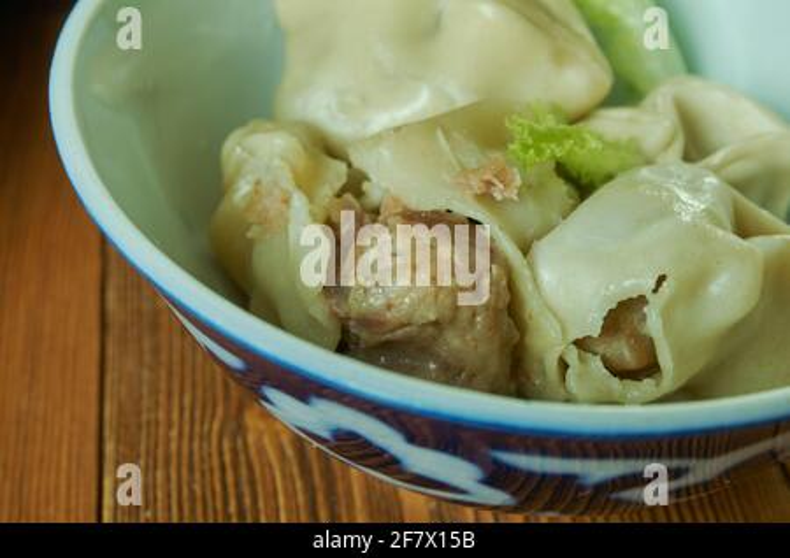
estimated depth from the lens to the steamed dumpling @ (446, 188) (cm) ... 33.6
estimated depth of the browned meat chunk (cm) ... 31.9
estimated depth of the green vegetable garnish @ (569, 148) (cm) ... 34.2
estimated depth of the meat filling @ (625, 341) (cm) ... 32.3
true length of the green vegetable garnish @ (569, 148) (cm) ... 2.9
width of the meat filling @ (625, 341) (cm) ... 1.5
